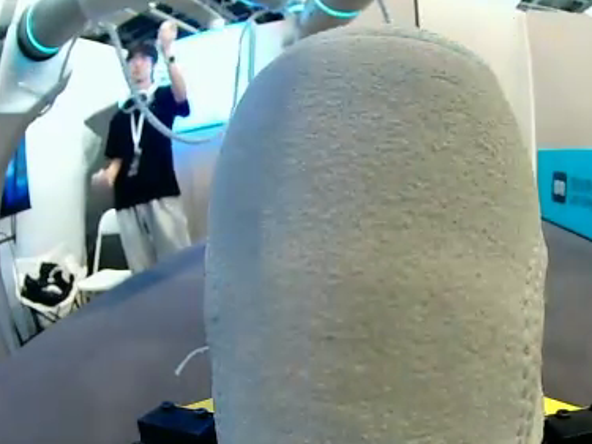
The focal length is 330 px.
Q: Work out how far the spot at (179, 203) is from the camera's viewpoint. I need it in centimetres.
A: Maybe 157.3 cm.
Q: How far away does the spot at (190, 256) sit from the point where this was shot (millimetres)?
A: That's 470 mm.
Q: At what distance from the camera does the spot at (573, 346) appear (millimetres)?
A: Looks like 136 mm.
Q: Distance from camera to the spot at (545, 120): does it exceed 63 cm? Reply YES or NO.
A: YES.
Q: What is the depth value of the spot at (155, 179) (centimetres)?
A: It's about 146.2 cm away.
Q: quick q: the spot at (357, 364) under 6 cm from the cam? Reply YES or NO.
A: YES.
